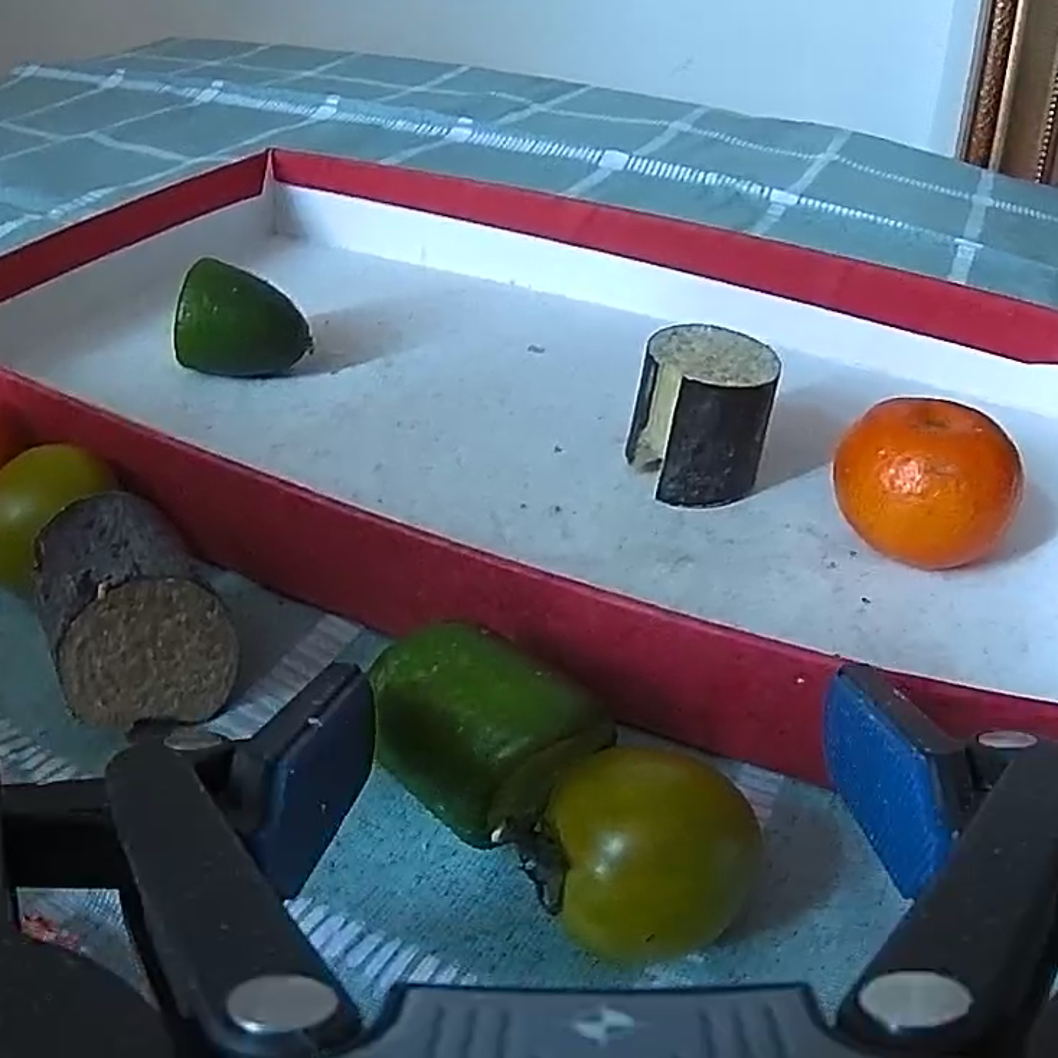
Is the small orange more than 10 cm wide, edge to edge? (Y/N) N
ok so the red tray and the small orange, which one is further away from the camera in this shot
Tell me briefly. The small orange, by depth.
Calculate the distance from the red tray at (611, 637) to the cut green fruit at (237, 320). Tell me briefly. I'd say 15.8 cm.
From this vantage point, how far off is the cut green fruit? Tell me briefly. Its depth is about 28.5 cm.
